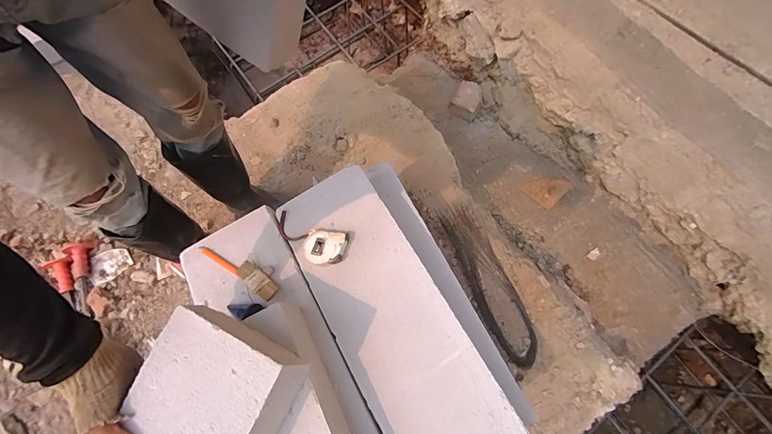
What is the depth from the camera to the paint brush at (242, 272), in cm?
66.0
